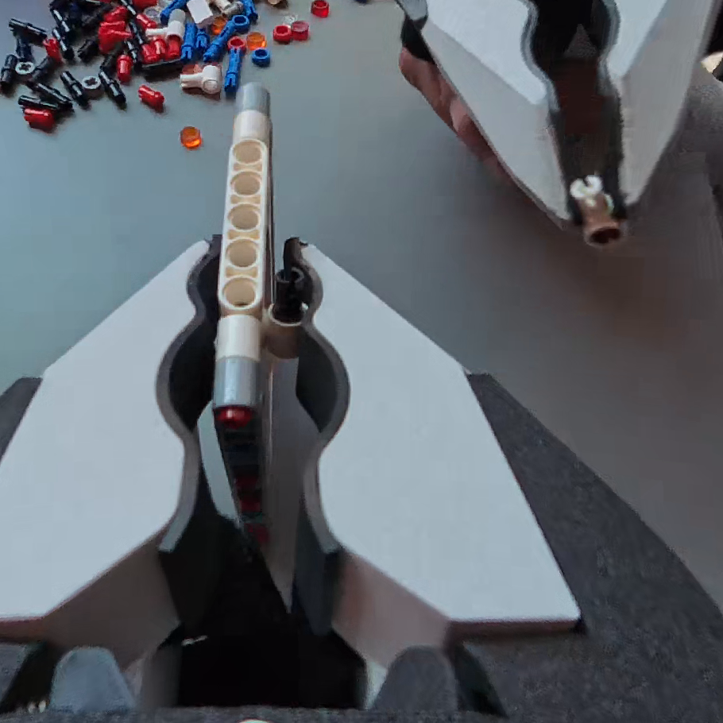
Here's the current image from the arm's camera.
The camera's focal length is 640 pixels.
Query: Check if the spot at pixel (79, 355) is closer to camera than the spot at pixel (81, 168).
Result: yep
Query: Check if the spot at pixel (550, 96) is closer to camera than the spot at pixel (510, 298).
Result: yep
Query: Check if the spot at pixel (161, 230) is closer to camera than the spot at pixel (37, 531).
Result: nope
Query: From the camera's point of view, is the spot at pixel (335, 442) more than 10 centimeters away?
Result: nope
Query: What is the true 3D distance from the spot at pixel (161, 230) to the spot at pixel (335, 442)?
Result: 15.2 centimeters
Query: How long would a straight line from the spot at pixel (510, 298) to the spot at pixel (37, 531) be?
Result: 17.9 centimeters
